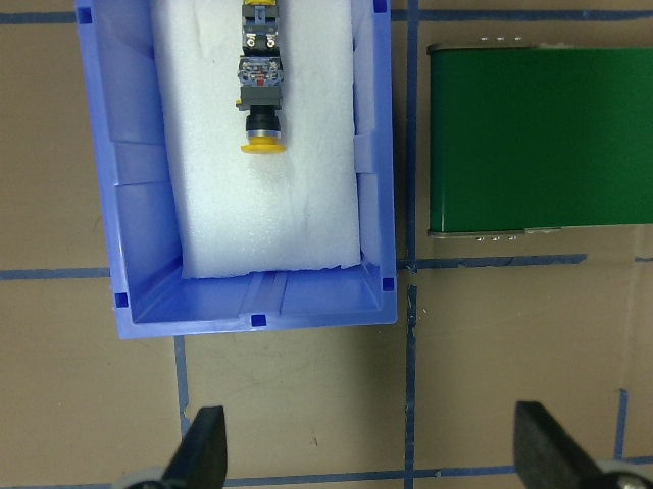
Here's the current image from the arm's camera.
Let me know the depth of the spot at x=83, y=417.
The distance from the camera to the spot at x=83, y=417 is 49.2 cm.

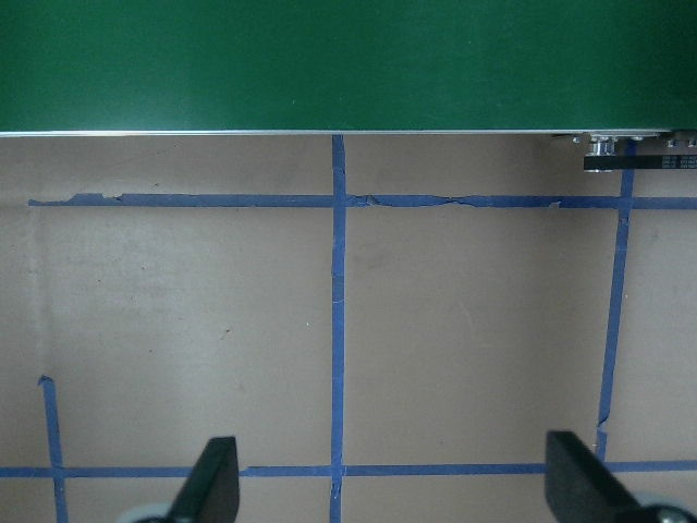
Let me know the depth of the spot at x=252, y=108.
The distance from the camera to the spot at x=252, y=108 is 32.7 cm.

